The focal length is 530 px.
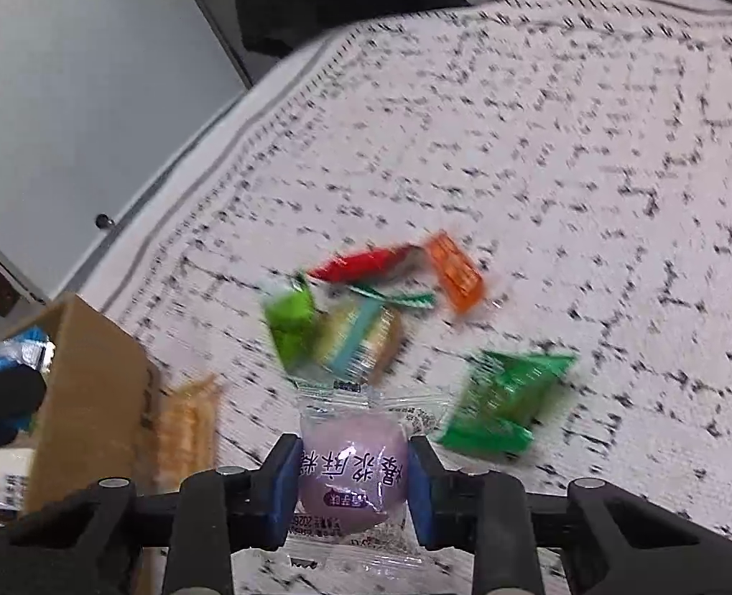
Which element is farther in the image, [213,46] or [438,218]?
[213,46]

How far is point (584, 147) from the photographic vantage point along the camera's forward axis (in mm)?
332

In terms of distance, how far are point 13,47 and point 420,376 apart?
1.35 meters

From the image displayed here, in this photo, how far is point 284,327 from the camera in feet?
0.97

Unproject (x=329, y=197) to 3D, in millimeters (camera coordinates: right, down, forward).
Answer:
(-27, -75, 401)

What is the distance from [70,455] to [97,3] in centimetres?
138.9

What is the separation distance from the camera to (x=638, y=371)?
0.22 m

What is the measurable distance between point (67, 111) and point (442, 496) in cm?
146.0

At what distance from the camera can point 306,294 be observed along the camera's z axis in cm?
29.0

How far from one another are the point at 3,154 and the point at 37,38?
1.027 feet

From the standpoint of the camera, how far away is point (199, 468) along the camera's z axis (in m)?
0.27

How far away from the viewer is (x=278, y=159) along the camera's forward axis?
46.2 cm

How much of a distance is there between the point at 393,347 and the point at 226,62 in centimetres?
154.2

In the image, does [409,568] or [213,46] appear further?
[213,46]

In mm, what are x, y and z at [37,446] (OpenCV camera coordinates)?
(-166, 74, 228)

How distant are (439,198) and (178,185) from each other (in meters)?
0.29

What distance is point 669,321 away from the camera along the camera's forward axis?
0.749ft

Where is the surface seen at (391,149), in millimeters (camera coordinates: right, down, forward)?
(20, -115, 407)

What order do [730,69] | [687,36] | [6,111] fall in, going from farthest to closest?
[6,111] → [687,36] → [730,69]

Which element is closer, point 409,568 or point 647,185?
point 409,568

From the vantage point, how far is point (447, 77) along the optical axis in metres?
0.45

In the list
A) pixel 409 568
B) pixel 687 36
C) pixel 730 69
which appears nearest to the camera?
pixel 409 568

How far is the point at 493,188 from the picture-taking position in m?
0.34
